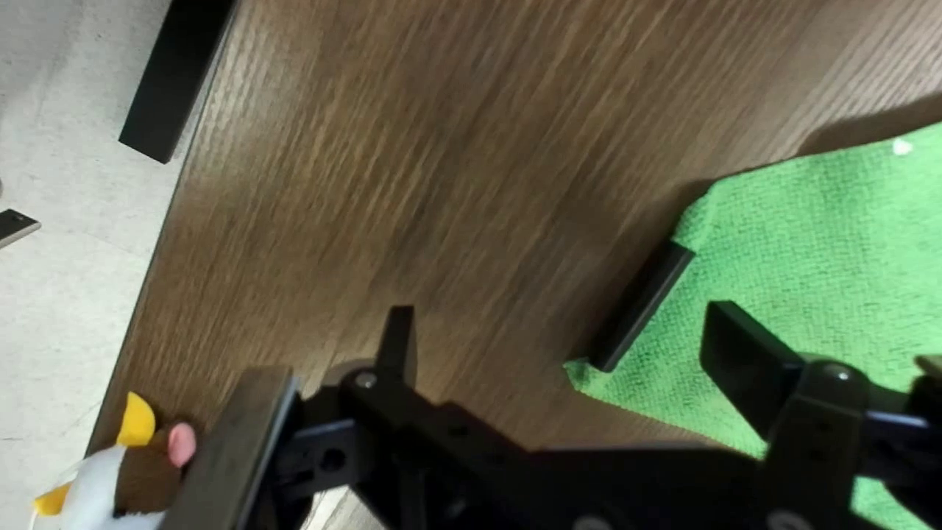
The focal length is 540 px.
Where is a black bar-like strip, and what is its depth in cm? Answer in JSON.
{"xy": [642, 308], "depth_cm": 17.8}
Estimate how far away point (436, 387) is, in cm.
19.9
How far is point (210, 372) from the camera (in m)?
0.188
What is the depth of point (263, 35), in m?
0.146
